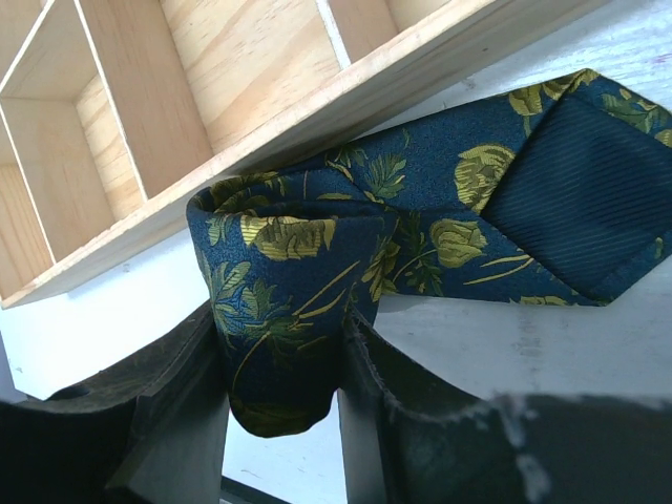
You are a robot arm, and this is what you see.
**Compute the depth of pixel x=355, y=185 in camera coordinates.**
7.1 inches

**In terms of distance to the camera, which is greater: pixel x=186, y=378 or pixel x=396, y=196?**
pixel x=396, y=196

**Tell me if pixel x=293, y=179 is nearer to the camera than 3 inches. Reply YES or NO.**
NO

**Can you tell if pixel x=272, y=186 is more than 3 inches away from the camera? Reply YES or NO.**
YES

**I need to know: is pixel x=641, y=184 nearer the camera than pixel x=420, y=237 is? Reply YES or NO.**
YES

